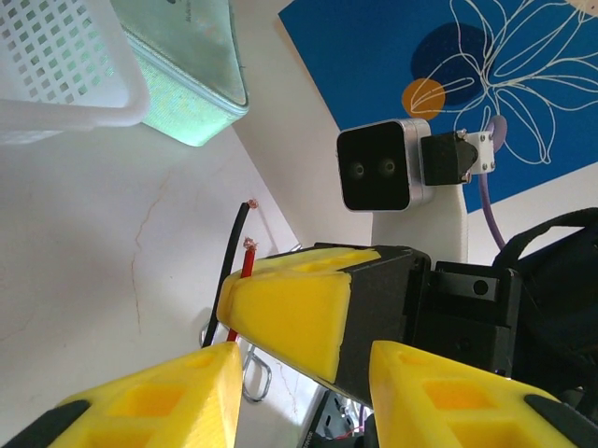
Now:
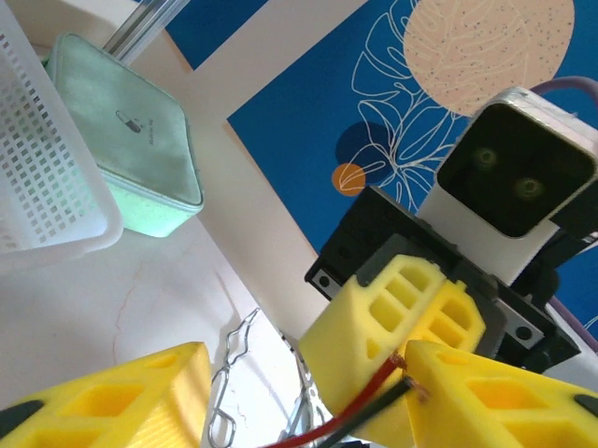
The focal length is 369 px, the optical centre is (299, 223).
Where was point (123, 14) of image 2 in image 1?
out of view
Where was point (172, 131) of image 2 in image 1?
[213, 13]
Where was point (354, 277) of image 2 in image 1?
moved
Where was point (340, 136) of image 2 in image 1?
[420, 42]
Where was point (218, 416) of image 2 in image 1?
[251, 362]
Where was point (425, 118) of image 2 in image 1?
[540, 20]
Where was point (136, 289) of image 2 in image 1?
[162, 202]
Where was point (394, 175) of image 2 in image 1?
[484, 96]
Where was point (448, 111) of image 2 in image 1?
[575, 10]
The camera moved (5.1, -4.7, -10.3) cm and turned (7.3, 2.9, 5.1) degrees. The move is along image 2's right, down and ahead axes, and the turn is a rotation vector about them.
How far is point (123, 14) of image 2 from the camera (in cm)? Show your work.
Same point in image 1: out of view, so can't triangulate
Depth by eye ≈ 66.2 cm
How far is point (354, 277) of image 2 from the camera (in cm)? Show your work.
Same point in image 1: it moved, so can't triangulate
Depth by eye ≈ 12.3 cm
